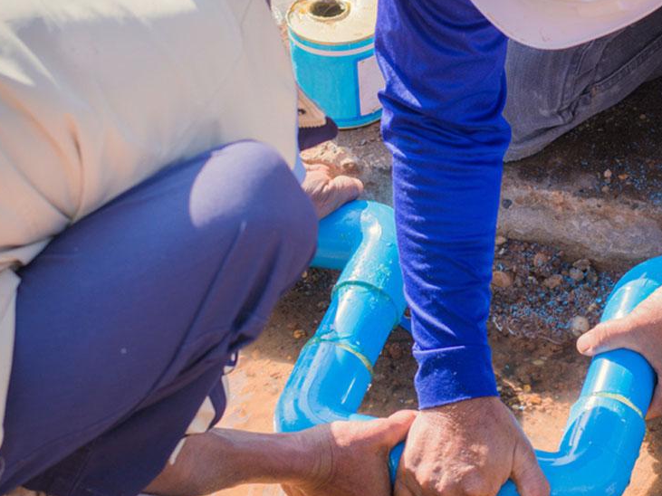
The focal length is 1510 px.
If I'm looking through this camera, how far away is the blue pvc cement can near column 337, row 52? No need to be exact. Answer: 143 cm
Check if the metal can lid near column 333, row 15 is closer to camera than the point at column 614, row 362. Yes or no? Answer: no
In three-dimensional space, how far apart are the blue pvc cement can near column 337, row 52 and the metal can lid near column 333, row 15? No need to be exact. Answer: 6 cm
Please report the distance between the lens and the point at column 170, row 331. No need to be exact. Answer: 95 cm
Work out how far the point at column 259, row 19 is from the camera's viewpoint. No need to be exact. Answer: 101 cm
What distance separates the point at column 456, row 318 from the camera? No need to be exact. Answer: 112 cm
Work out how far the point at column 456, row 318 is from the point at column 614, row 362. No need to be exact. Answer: 16 cm
